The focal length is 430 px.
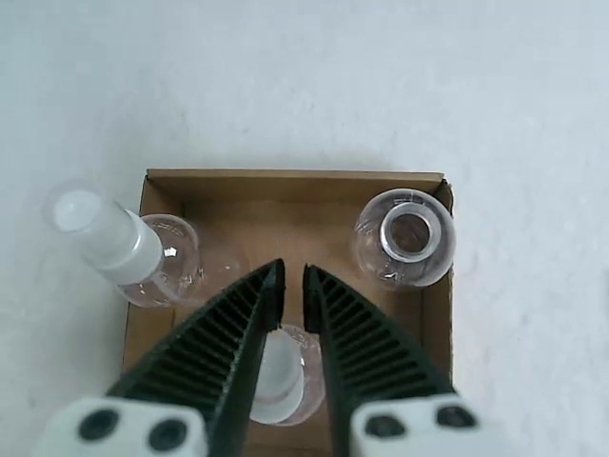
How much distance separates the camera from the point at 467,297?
0.273 meters

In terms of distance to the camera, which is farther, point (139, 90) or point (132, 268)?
point (139, 90)

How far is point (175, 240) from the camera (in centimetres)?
18.1

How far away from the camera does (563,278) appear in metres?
0.272

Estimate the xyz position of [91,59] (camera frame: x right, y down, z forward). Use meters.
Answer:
(-0.170, -0.130, 0.331)

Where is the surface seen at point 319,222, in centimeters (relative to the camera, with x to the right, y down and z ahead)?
(0.4, -0.4, 28.8)

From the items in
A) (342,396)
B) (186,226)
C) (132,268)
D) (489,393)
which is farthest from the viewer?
(489,393)

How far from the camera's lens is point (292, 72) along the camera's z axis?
316mm

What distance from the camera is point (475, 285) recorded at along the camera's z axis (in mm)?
274

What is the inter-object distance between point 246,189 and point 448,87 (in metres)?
0.162

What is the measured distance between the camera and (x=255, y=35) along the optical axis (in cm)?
32.7

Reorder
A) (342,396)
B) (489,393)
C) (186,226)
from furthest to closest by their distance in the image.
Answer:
(489,393) > (186,226) > (342,396)

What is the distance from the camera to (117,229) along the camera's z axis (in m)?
0.136

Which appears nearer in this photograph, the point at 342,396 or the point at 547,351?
the point at 342,396

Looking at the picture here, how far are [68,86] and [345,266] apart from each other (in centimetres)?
25.1

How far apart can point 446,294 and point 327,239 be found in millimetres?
87

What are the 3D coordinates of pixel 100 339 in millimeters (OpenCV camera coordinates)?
(-141, 73, 286)

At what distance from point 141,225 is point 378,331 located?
0.093 m

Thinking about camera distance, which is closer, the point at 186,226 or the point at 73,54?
the point at 186,226

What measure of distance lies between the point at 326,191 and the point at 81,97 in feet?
0.678

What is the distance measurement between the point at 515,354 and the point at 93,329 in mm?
272

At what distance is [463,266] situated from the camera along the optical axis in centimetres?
27.7

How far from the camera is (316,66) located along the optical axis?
316 mm
